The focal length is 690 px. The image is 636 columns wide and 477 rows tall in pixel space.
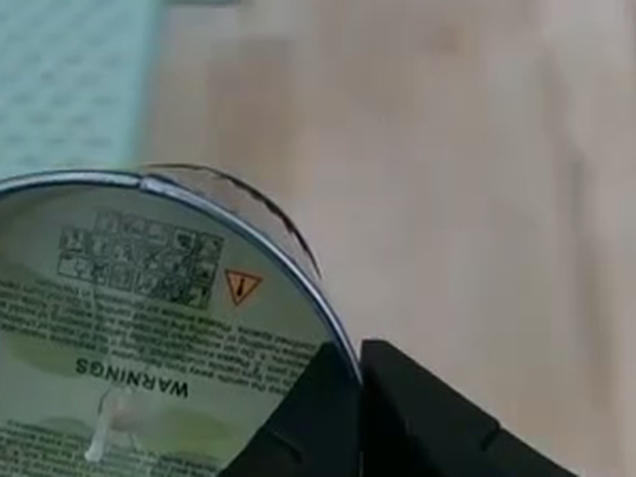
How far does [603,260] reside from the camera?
1.179 feet

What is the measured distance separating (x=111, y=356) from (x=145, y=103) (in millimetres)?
147

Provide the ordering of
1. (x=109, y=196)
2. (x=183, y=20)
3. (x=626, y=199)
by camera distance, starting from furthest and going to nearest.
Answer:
(x=183, y=20) > (x=626, y=199) > (x=109, y=196)

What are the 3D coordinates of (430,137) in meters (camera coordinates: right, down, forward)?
(0.061, -0.055, 0.382)

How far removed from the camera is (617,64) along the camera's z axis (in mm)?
387

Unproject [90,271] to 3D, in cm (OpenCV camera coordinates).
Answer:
(-4.0, 0.6, 12.0)

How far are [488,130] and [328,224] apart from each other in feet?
0.33

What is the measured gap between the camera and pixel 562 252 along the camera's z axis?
362 mm

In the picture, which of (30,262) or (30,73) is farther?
(30,73)

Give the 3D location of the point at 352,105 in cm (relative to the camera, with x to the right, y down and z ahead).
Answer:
(1.9, -7.4, 38.9)

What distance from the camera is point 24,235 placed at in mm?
118

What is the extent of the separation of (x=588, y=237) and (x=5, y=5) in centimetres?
29.4

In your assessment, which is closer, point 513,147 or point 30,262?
point 30,262

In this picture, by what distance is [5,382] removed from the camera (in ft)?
0.40

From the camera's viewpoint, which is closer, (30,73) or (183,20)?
(30,73)

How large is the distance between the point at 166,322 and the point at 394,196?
0.26m

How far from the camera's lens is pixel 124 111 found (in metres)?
0.24

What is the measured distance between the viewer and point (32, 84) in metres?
0.25

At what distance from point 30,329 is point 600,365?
299mm

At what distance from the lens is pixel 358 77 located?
0.39 m

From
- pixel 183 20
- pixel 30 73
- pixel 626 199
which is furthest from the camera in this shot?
pixel 183 20

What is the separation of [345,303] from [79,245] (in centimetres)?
25.0

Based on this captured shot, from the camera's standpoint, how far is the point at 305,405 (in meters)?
0.08
